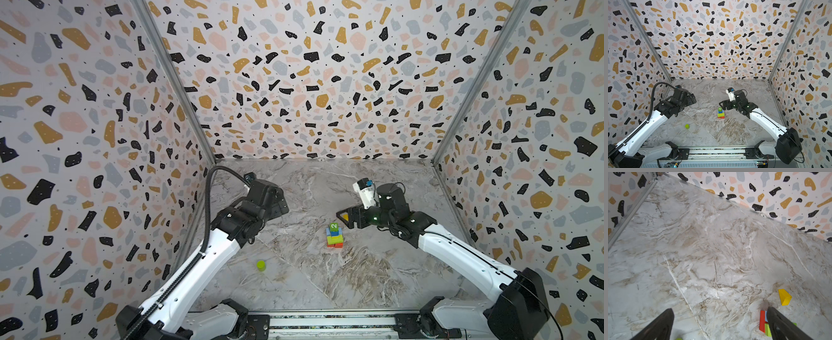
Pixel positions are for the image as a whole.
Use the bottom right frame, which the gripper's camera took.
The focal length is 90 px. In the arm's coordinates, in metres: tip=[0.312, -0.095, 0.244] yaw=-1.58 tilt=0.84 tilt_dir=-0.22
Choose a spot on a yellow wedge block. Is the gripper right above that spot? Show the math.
Yellow wedge block: pixel (784, 297)
Spot straight below the gripper: (704, 302)
Offset right in the picture ≈ 0.299 m
Offset up in the picture ≈ 0.014 m
Picture right, in the arm's axes = (cos(yaw), sin(yaw)) = (cos(-1.58), sin(-1.58)) = (-0.009, -1.000)
Picture up, in the arm's axes = (-sin(yaw), cos(yaw)) = (1.000, -0.009)
Move = offset right * picture right + offset up * picture up = 0.299 * (-0.009, -1.000) + 0.014 * (1.000, -0.009) = (0.011, -0.299) m
New position = tip + move = (0.312, -0.095) + (0.011, -0.299) = (0.323, -0.394) m
Distance to move = sqrt(0.011^2 + (-0.299)^2) = 0.299 m
Lined up (within 0.02 m)? 0.299 >= 0.02, so no
